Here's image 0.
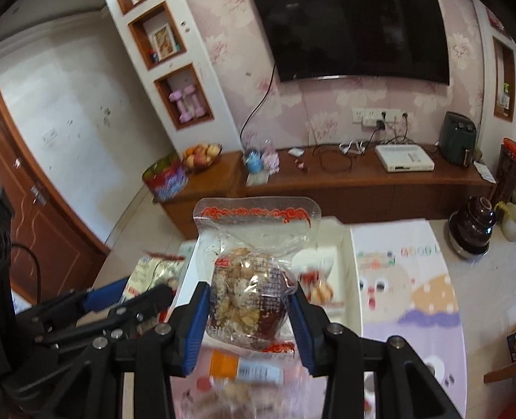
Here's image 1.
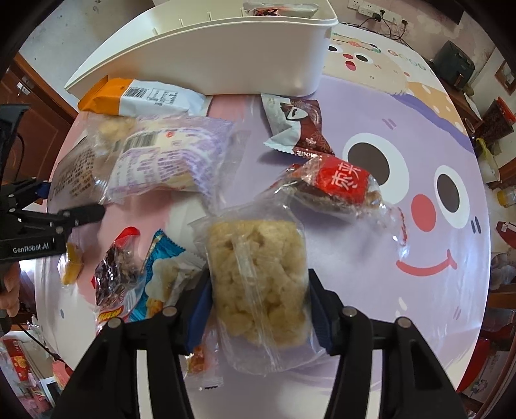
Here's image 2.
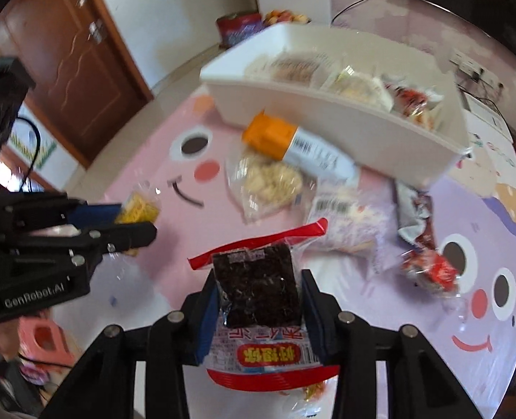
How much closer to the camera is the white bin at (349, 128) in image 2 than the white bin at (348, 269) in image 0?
169 mm
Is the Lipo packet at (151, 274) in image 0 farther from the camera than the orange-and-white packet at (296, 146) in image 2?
No
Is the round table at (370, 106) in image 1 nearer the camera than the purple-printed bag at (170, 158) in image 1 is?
No
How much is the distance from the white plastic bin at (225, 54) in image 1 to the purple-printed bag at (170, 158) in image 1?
Approximately 95 mm
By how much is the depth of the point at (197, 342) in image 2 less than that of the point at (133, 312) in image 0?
39 mm
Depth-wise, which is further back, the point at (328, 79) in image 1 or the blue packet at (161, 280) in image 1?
The point at (328, 79) in image 1
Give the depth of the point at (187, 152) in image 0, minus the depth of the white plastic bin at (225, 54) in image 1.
1129 mm
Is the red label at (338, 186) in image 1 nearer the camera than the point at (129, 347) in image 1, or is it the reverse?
The point at (129, 347) in image 1
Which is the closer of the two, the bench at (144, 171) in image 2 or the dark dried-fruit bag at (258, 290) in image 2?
The dark dried-fruit bag
